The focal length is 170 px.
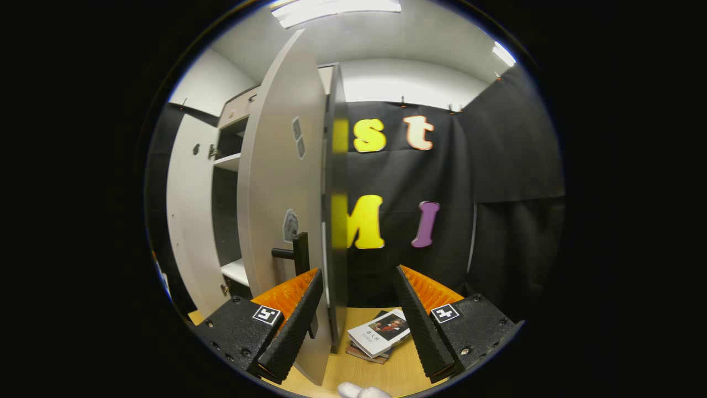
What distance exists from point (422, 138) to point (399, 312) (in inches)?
39.98

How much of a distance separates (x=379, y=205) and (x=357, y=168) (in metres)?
0.25

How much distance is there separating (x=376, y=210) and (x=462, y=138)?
81.1cm

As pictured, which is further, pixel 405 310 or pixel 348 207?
pixel 348 207

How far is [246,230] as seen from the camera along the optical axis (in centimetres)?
11.0

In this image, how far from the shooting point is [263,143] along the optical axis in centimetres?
12.2

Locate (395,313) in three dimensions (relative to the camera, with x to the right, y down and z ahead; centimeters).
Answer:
(15.8, 44.1, 50.7)

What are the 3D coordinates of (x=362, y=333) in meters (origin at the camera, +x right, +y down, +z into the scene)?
(0.029, 0.466, 0.410)

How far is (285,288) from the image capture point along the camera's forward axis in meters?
0.10

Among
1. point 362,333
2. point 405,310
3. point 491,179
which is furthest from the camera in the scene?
point 491,179

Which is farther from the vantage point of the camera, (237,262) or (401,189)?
(401,189)

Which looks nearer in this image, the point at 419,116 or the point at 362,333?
the point at 362,333

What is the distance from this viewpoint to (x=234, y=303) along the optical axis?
62 millimetres

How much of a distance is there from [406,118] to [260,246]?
1.07 metres

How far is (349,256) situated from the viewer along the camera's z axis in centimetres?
86.3

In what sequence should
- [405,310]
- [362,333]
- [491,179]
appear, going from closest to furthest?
[405,310] → [362,333] → [491,179]

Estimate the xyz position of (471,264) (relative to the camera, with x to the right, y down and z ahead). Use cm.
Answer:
(74.0, 37.3, 79.4)

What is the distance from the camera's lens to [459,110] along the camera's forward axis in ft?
2.51

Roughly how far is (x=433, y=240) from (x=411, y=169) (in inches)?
18.17

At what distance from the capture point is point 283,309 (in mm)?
78

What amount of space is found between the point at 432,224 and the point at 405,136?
58.7cm

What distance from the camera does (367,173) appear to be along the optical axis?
33.35 inches

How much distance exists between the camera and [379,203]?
2.792 feet
